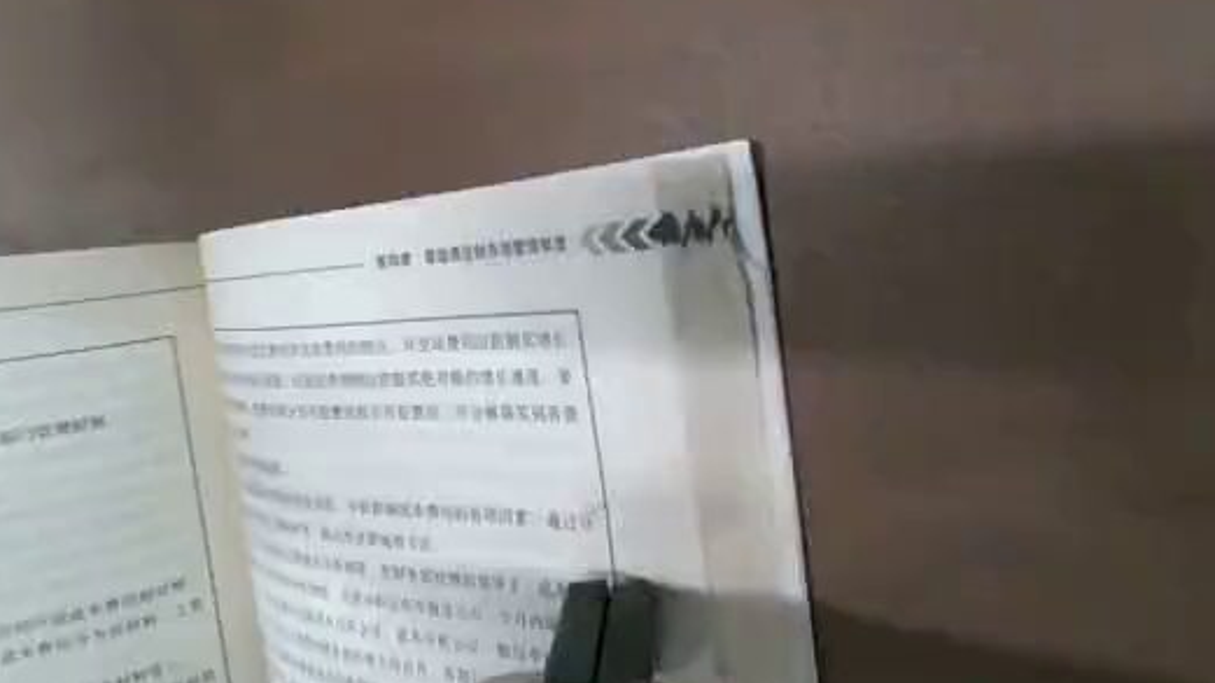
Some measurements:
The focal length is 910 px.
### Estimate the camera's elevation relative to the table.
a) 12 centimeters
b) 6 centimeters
a

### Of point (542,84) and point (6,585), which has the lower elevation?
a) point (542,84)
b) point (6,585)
a

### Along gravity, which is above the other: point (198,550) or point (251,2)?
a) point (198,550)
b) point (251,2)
a

